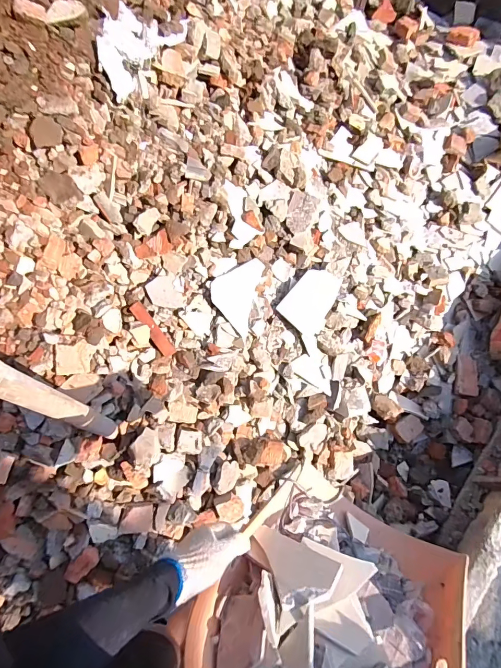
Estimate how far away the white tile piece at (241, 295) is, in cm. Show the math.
Edge pixels: (257, 259), (238, 334)
Real size ≈ 25.9 cm
Size in pixels = √((257 − 238)² + (334 − 259)²) = 77 px
Focal length ≈ 380 px
Distance = focal length × real size / size in pixels = 380 × 25.9 / 77 = 127.8 cm
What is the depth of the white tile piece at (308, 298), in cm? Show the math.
Edge pixels: (334, 275), (292, 326)
Real size ≈ 24.3 cm
Size in pixels = √((334 − 292)² + (326 − 275)²) = 66 px
Distance = focal length × real size / size in pixels = 380 × 24.3 / 66 = 139.9 cm
